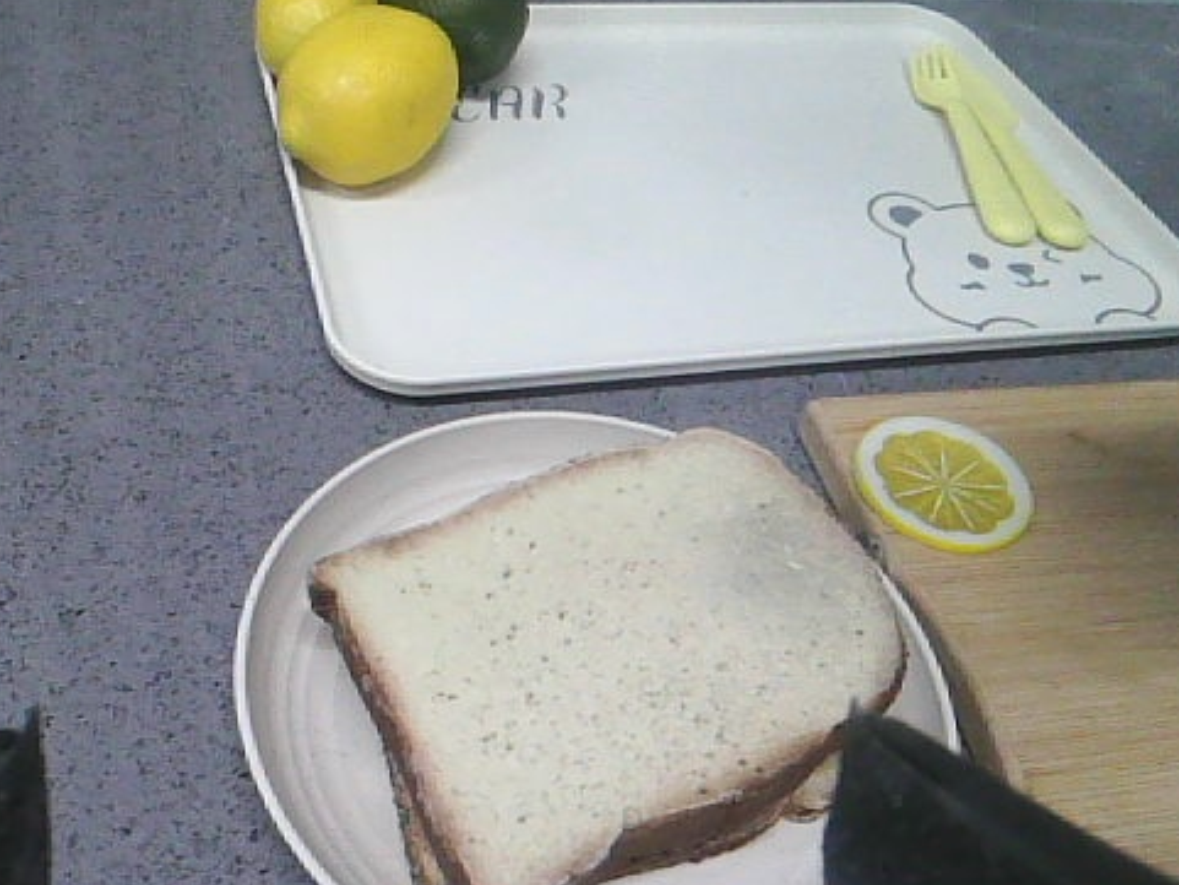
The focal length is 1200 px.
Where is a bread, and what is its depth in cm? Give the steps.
Position in the image: (609, 660)
Endpoints: (391, 764), (878, 576)
Apparent size = sqrt((878 - 391)**2 + (764 - 576)**2) = 522 px
True size ~ 14.3 cm
Depth = focal length * true size / apparent size = 1200 * 14.3 / 522 = 32.9 cm
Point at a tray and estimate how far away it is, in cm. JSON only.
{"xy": [689, 187], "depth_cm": 53.5}
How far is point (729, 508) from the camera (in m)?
0.332
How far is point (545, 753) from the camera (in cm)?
29.2
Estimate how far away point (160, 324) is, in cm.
44.3
